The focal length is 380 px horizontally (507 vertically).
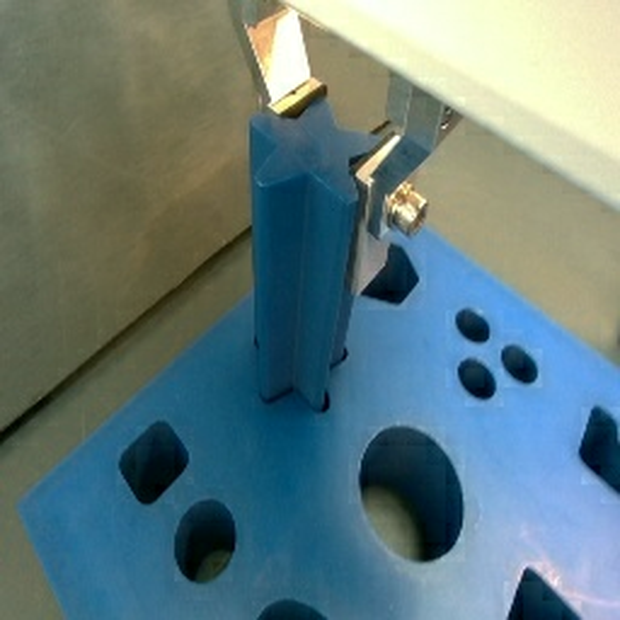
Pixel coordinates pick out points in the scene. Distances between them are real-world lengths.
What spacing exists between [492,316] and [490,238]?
139 mm

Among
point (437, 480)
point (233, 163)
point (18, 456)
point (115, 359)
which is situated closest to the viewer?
point (437, 480)

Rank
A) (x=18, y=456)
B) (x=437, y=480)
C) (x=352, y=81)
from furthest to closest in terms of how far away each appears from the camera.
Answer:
(x=352, y=81) → (x=18, y=456) → (x=437, y=480)

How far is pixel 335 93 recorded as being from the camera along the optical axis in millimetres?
378

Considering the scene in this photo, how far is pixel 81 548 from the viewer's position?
0.137 metres

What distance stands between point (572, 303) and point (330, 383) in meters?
0.227

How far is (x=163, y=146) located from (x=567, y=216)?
1.159ft

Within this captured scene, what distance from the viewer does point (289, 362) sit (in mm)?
163

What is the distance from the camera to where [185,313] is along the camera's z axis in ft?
0.850

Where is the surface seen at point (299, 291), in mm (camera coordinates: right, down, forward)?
(-1, -6, 142)

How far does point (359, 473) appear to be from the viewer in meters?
0.159

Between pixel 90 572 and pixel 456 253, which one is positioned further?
pixel 456 253

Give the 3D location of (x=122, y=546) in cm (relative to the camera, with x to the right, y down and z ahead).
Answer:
(-6.6, 6.4, 13.8)

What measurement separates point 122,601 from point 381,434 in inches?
4.38

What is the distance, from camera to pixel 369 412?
0.173 meters

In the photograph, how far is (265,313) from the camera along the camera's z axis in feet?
0.465

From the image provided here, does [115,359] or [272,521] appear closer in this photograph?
[272,521]

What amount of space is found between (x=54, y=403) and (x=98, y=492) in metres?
0.098

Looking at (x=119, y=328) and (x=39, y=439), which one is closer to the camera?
(x=39, y=439)

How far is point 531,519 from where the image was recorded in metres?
0.155

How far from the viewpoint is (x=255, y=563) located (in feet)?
0.460

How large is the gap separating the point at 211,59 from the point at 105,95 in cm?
8.1

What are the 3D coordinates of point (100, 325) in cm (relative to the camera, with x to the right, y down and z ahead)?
(-12.5, 0.6, 23.3)
